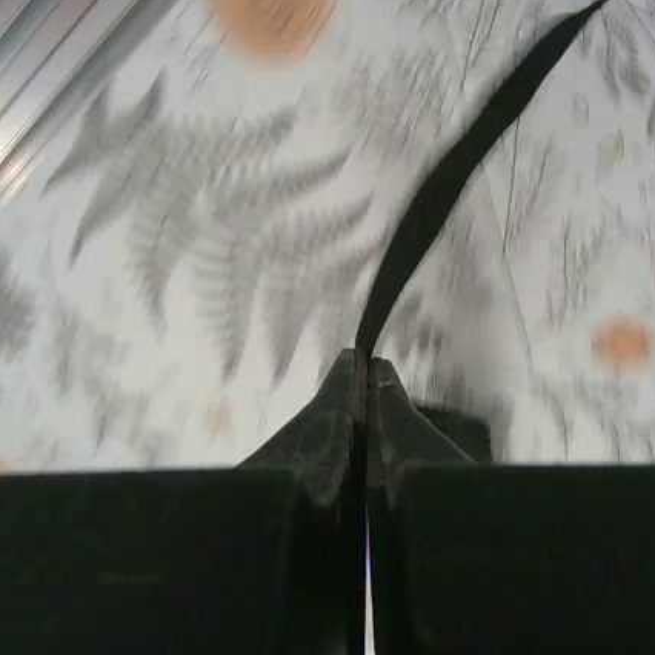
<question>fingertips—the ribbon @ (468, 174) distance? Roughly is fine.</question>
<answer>9cm</answer>
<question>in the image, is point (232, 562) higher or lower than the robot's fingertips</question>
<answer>lower</answer>
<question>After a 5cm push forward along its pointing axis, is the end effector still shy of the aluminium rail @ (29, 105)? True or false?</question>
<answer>true</answer>
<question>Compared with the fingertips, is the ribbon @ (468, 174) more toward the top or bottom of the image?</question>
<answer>top</answer>
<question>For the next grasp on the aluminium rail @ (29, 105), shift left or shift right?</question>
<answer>left</answer>
